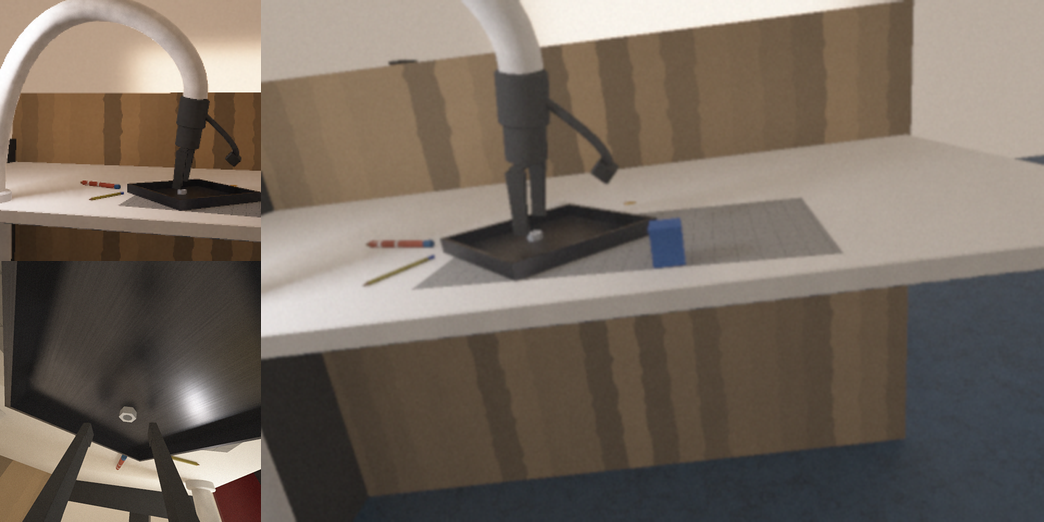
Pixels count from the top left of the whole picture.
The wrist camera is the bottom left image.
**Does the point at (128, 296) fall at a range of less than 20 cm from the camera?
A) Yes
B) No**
A

